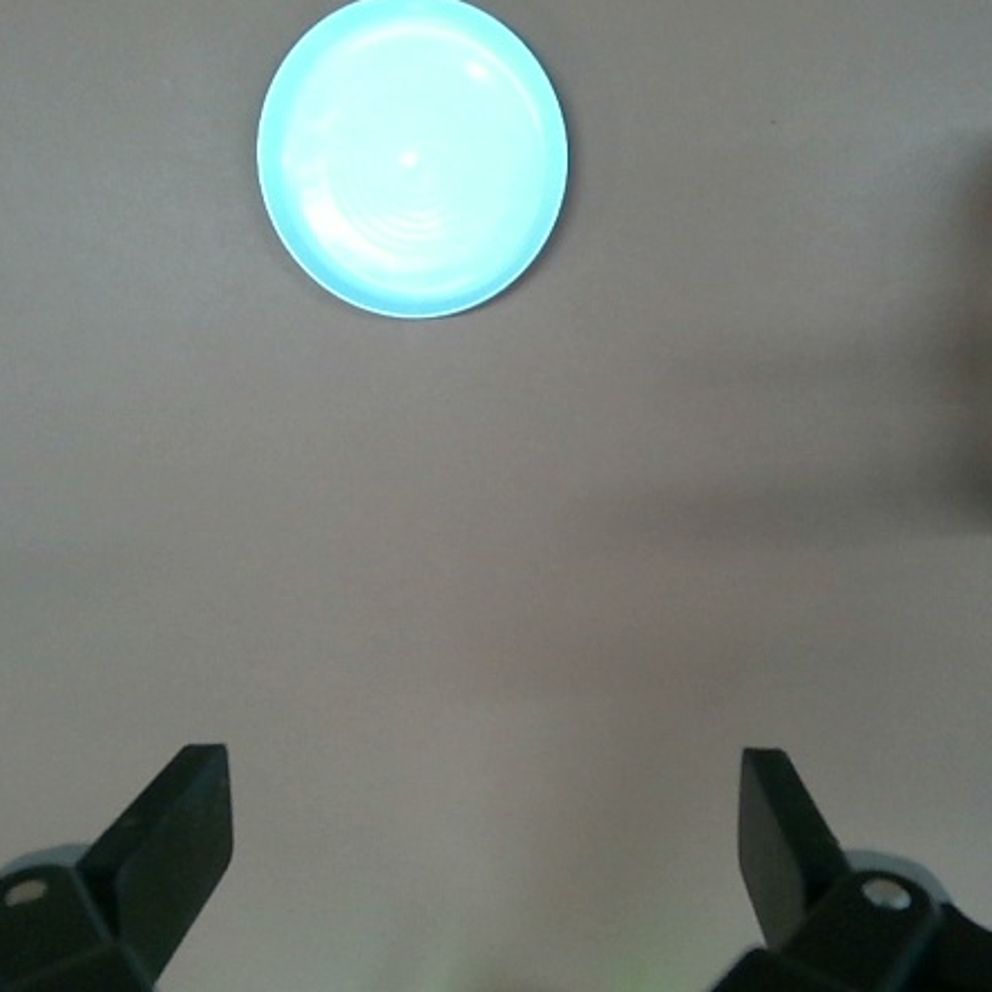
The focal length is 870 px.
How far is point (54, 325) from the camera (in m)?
0.554
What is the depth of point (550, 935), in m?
0.644
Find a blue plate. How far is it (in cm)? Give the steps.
Location: (409, 124)
Endpoints: (258, 155), (566, 155)
Apparent size = 566 − 258 = 308 px
Physical size ≈ 18.5 cm
Distance = focal length × physical size ÷ apparent size = 870 × 18.5 ÷ 308 = 52.3 cm
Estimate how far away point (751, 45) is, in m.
0.514
